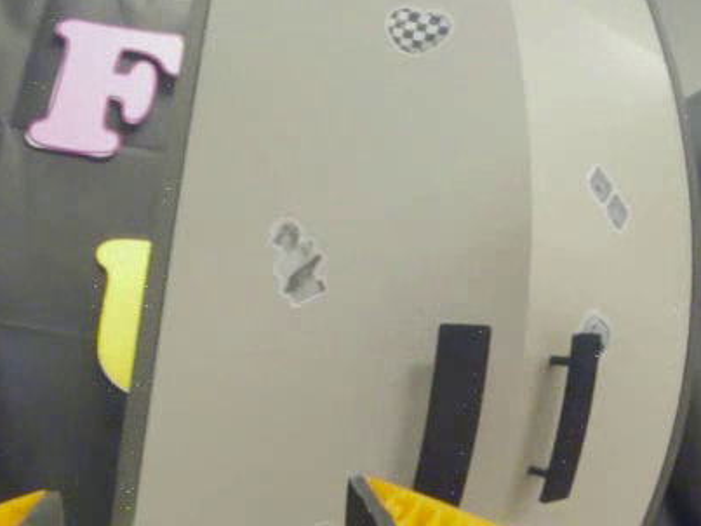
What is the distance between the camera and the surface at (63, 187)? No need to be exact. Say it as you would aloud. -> Eighty-eight centimetres
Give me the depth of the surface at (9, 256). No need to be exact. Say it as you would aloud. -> Eighty centimetres
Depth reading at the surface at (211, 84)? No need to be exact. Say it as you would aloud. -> Forty-two centimetres
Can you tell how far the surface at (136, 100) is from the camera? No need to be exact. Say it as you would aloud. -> Ninety-nine centimetres
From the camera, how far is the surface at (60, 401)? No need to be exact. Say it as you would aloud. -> Seventy-seven centimetres
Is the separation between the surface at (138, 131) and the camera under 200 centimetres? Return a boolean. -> True
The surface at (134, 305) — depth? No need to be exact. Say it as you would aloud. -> Eighty-six centimetres
